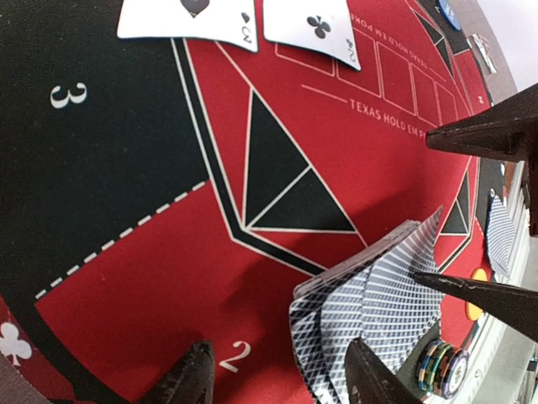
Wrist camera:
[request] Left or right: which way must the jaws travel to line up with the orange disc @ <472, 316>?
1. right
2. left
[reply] 1
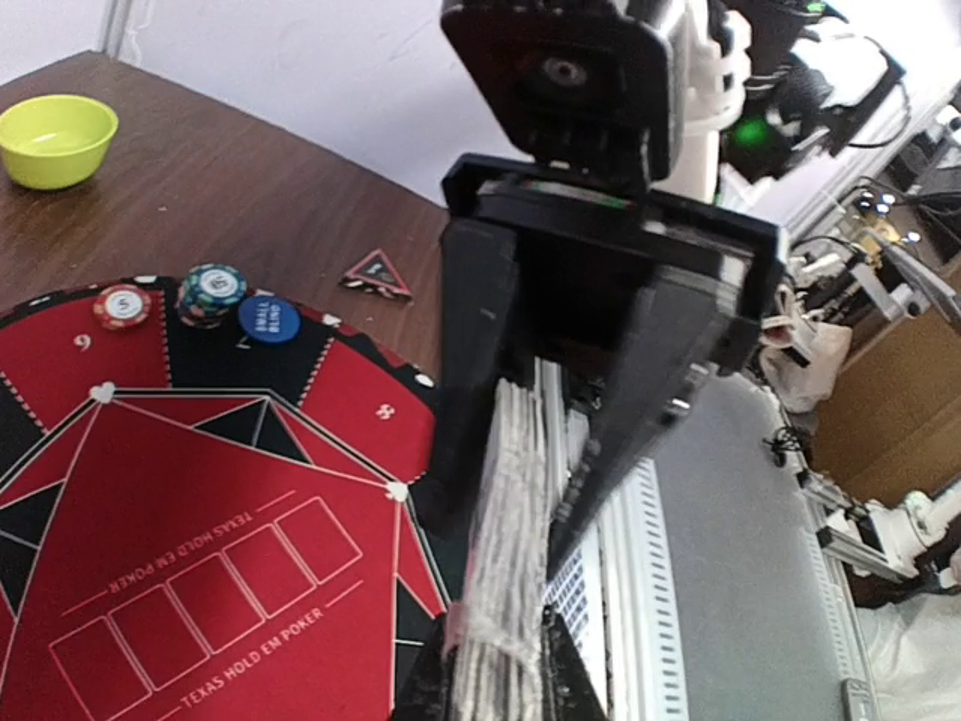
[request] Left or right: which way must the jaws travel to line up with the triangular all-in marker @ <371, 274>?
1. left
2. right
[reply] 1
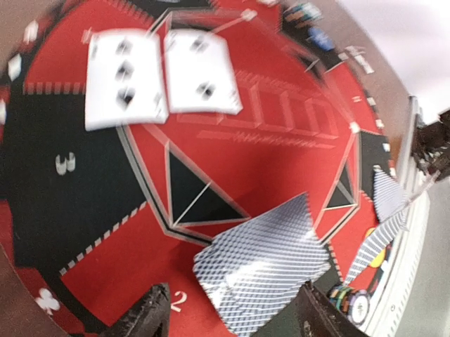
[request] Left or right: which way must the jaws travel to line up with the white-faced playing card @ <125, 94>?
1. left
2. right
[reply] 1
